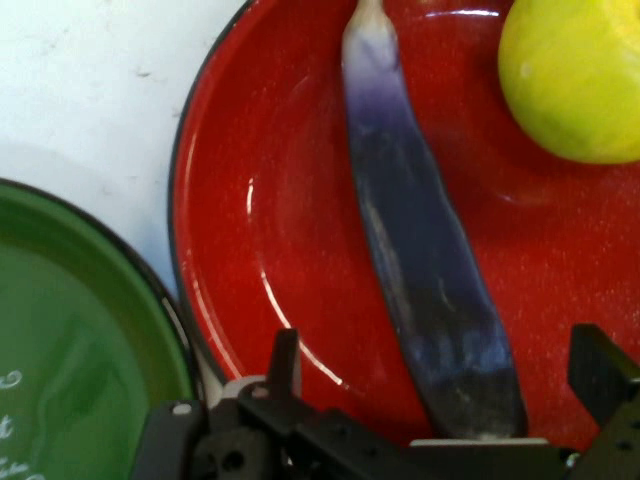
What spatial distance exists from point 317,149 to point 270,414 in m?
0.172

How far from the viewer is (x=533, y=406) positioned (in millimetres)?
253

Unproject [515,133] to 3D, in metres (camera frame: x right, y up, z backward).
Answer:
(0.087, 0.048, -0.273)

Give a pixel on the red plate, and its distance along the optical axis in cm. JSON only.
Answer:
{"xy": [261, 281], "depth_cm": 26.1}

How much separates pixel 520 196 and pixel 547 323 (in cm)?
5.6

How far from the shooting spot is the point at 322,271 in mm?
265

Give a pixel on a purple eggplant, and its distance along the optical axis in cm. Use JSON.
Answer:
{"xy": [429, 289], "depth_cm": 22.3}

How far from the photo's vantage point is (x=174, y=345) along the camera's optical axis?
0.234 metres

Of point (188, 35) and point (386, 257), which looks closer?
point (386, 257)

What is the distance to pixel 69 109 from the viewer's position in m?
0.285

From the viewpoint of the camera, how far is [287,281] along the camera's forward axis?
0.866 ft

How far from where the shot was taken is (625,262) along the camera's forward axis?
262 mm

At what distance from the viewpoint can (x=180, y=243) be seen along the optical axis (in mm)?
238

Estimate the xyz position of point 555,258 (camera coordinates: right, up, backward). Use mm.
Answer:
(102, -8, -264)

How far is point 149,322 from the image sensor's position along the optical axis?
0.790 ft

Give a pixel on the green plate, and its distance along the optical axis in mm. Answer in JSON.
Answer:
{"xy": [69, 329], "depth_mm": 263}

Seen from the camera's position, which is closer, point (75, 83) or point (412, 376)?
point (412, 376)

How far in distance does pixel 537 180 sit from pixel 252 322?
139mm

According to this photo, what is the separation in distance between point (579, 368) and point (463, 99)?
148 mm

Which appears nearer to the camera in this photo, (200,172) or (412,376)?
(412,376)
